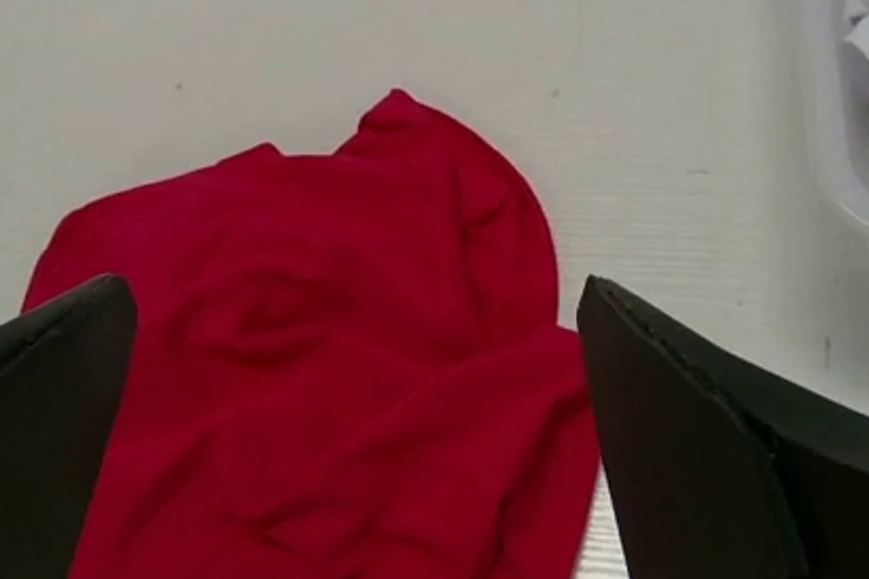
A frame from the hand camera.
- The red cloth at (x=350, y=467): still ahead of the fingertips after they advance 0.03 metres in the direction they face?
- Yep.
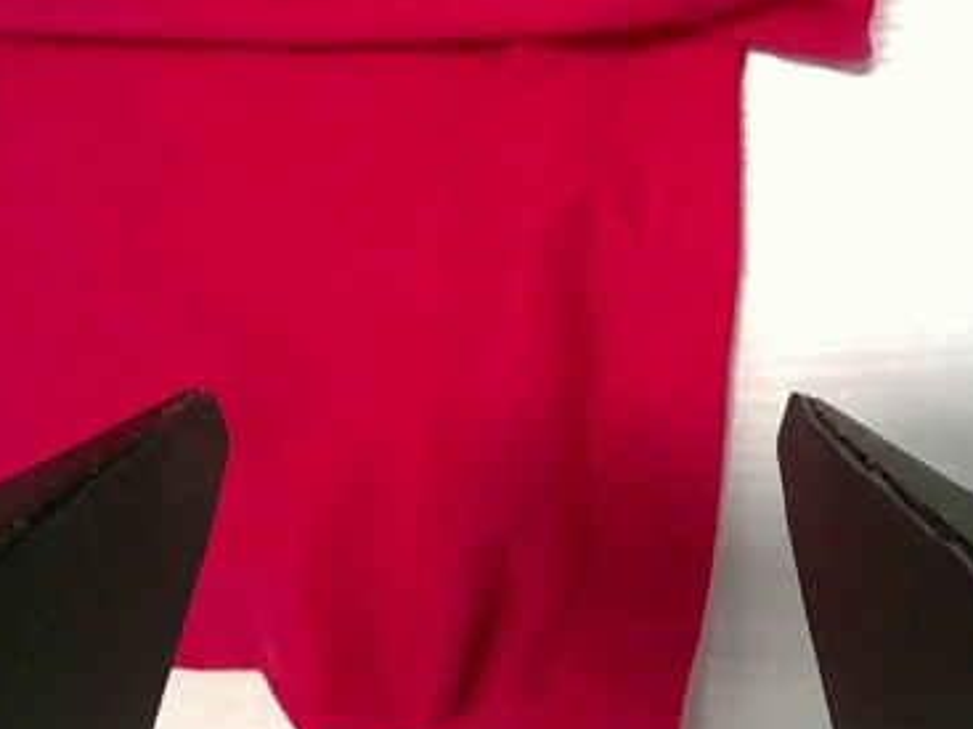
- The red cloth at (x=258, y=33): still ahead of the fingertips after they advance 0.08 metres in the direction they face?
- Yep.
